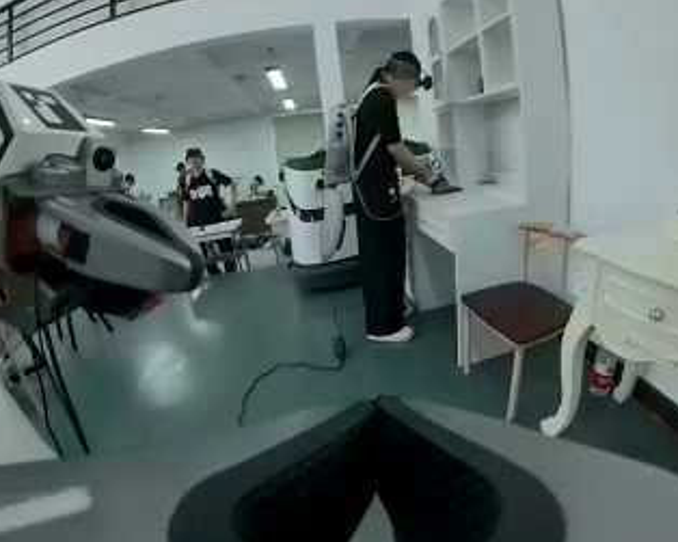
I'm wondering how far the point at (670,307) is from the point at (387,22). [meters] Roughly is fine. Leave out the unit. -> 3.61
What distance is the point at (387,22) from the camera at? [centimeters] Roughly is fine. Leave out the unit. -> 288
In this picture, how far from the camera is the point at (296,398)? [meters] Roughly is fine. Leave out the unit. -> 1.57
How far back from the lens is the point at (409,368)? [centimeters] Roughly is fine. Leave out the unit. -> 162
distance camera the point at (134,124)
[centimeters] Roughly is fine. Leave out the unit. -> 433
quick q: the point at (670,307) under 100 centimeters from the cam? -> Yep.
